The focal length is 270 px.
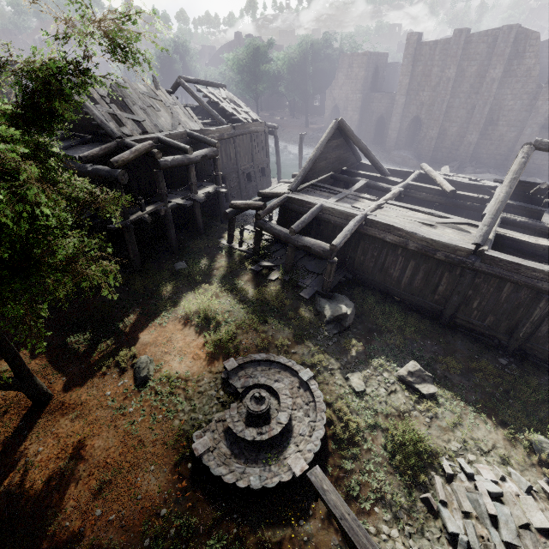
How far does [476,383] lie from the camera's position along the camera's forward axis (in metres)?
9.87

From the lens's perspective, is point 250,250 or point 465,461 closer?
point 465,461

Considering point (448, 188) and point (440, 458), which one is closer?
point (440, 458)

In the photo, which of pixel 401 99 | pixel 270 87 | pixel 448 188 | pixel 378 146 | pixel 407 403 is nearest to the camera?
pixel 407 403

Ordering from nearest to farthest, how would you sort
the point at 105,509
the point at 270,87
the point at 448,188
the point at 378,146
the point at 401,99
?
the point at 105,509, the point at 448,188, the point at 401,99, the point at 378,146, the point at 270,87

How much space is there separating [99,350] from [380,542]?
10761 mm

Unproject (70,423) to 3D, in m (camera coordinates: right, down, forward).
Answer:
(-6.35, 4.64, 8.55)

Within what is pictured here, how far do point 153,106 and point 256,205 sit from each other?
10657 mm

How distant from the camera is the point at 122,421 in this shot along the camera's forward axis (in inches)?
340

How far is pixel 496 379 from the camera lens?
385 inches

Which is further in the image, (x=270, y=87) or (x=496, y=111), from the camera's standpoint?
(x=270, y=87)

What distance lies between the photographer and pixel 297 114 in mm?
58531

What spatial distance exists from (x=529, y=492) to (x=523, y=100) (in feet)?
117

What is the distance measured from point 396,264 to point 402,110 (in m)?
32.2

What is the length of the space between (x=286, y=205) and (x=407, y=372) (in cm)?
1000

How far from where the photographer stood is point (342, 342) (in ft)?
36.8

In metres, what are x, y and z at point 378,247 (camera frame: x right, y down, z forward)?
(4.86, -1.26, 12.79)

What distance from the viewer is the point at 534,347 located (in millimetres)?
10391

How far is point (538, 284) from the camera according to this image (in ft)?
31.2

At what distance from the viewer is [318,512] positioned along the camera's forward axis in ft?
22.9

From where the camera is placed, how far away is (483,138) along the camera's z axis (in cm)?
3091

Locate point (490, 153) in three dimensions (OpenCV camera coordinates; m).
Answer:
(24.43, -13.65, 31.08)

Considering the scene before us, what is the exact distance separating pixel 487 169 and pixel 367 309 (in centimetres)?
3045
